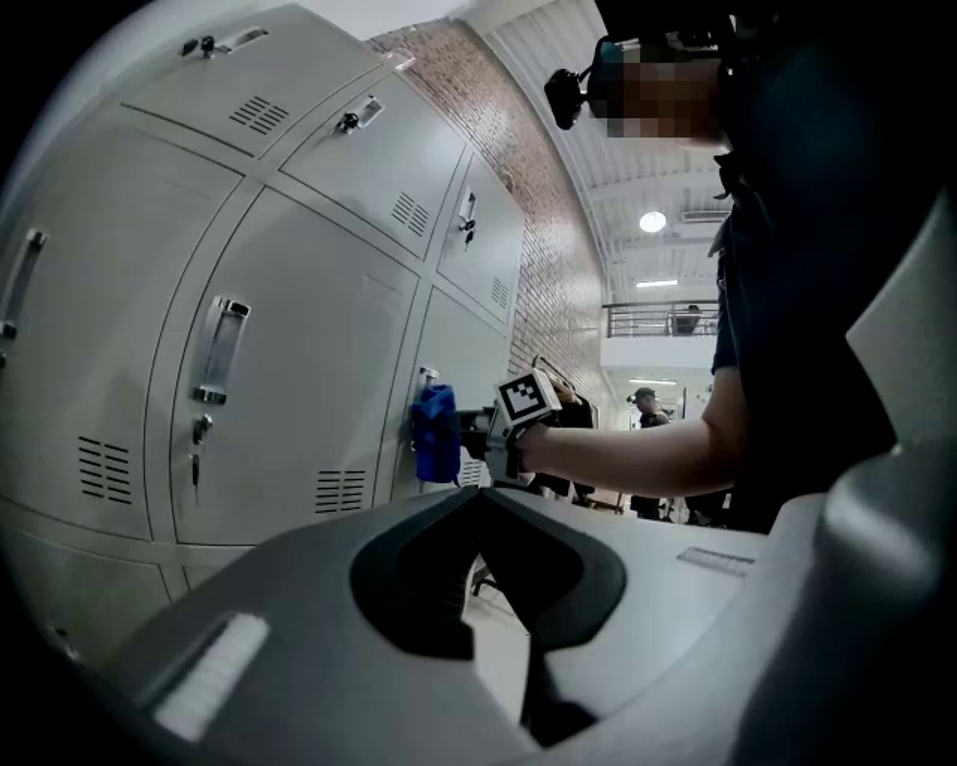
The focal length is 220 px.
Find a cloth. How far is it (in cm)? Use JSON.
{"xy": [435, 436], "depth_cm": 35.4}
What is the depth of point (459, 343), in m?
0.441
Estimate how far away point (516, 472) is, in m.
0.308
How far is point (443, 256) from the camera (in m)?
0.396
